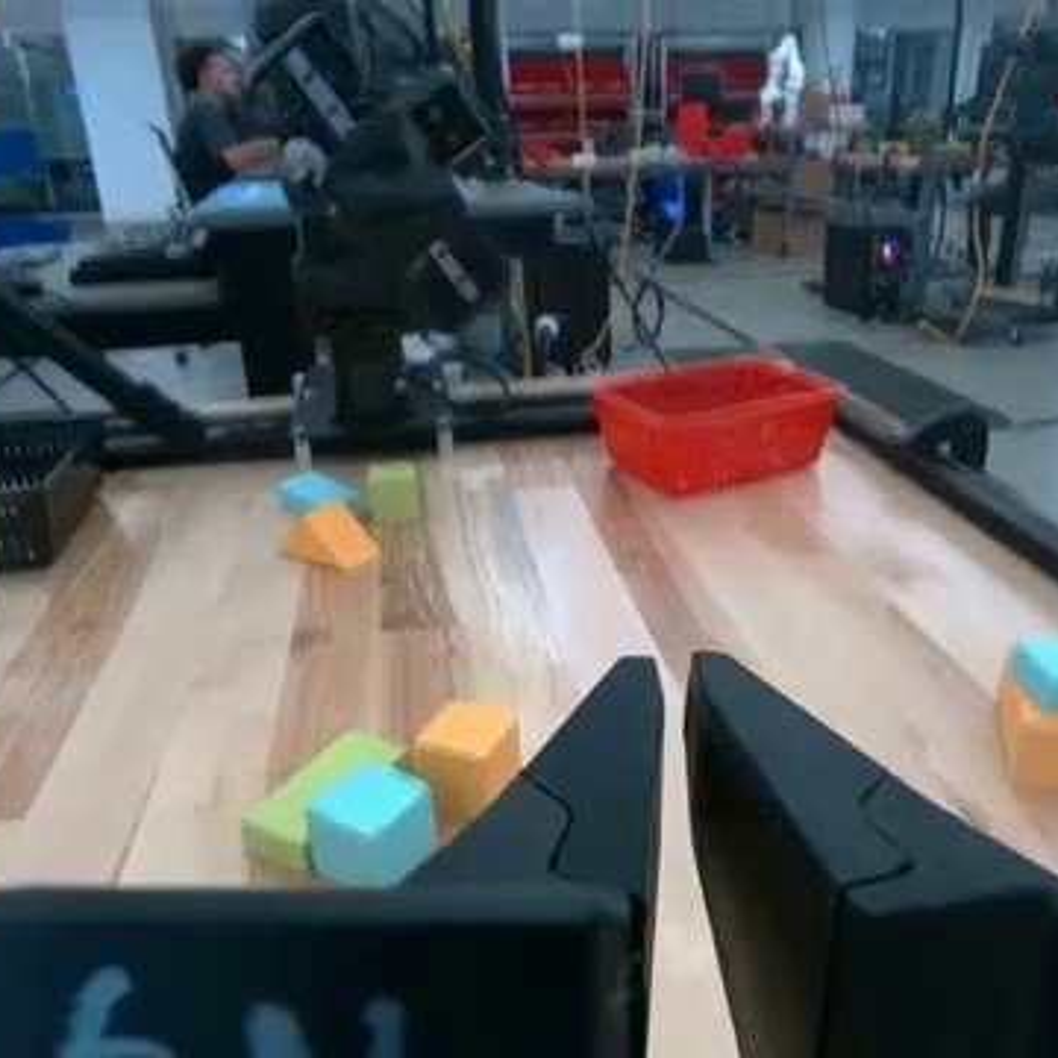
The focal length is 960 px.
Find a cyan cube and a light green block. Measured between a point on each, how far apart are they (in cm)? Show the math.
Cyan cube: pixel (371, 818), depth ≈ 30.9 cm
Light green block: pixel (280, 818), depth ≈ 33.0 cm
Gap in the image plane ≈ 3.7 cm
Depth gap = 33.0 - 30.9 = 2.1 cm
Straight-line distance = √(gap in the image plane² + depth gap²) = √(3.7² + 2.1²) = 4.3 cm
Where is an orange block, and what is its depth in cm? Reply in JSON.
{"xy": [330, 542], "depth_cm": 54.2}
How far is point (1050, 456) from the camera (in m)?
3.279
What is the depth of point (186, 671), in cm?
45.3
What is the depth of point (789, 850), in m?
0.067
